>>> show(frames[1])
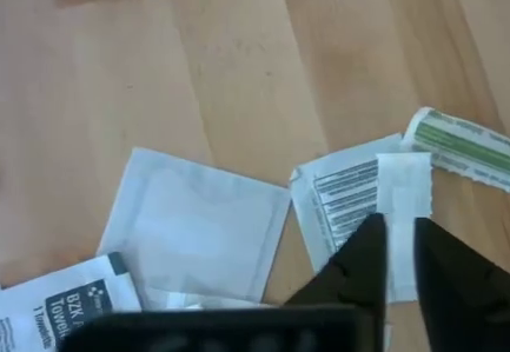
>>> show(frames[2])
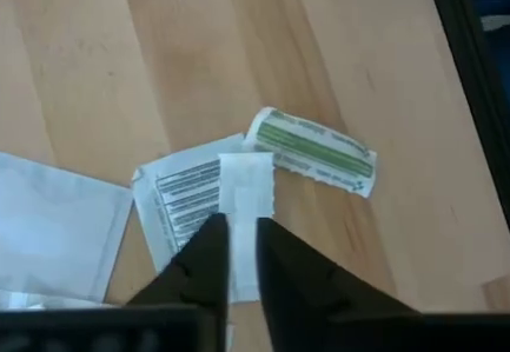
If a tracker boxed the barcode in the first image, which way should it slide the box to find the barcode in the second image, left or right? left
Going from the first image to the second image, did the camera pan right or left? right
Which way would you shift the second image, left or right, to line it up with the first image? right
